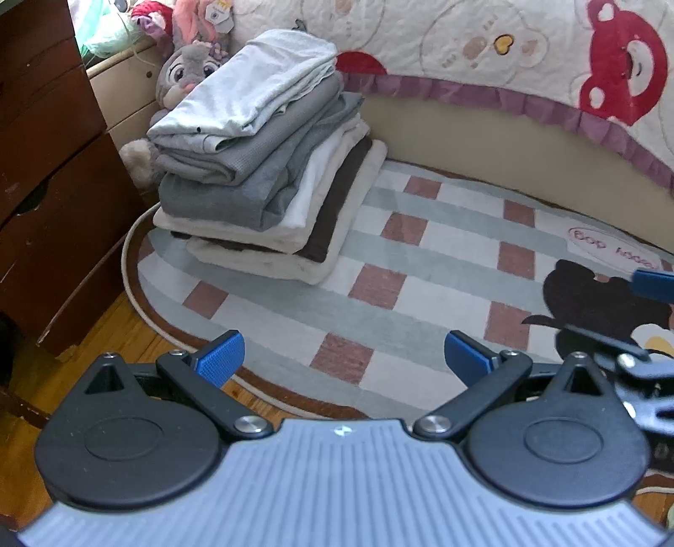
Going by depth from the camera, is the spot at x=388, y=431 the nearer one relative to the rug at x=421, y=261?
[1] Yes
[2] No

[1] Yes

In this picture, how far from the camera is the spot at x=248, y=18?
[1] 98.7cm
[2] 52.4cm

[2] 52.4cm

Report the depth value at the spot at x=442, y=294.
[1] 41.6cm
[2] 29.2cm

[1] 41.6cm

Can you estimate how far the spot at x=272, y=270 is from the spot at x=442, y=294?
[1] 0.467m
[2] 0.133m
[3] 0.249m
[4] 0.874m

[3] 0.249m

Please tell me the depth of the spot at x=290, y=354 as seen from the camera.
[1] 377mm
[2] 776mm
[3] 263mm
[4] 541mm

[1] 377mm

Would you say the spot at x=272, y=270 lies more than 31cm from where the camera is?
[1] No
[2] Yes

[2] Yes

